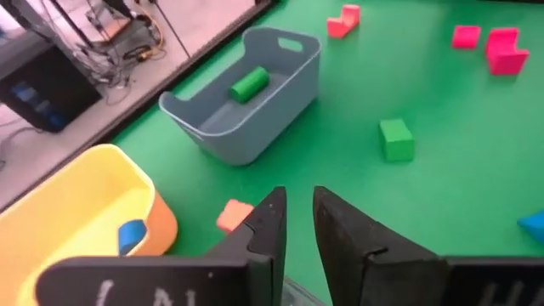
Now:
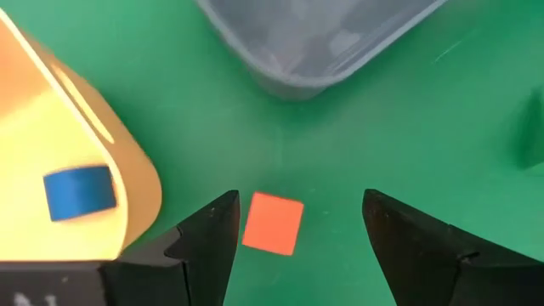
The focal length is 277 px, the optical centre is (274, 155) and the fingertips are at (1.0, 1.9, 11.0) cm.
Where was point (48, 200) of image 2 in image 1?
[118, 238]
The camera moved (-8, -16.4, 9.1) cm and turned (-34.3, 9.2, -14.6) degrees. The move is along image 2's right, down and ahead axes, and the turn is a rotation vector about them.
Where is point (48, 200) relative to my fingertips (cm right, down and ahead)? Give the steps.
Match in image 1: (118, 238)
Lens distortion: small
With the camera's turn undone = (118, 238) rotated by (34.3, -9.2, 14.6) degrees = (46, 11)
Disparity in y = 11 - 200 = -189 px
Pixels from centre = 11 - 155 = -144 px
Depth = (focal length * move down - pixels from centre * move ahead) / disparity = (277 * (-16.4) - (-144) * 9.1) / (-189) = (-4542.8 - (-1310.4)) / (-189) = -3232.4 / (-189) = 17.1 cm
Right of the camera ≈ -14.2 cm
Down from the camera ≈ 2.8 cm
From the fingertips = (right, down, depth) - fingertips = (-14.2, 2.8, 17.1) - (1.0, 1.9, 11.0) = (-15.2, 0.9, 6.1) cm
Between the fingers? no
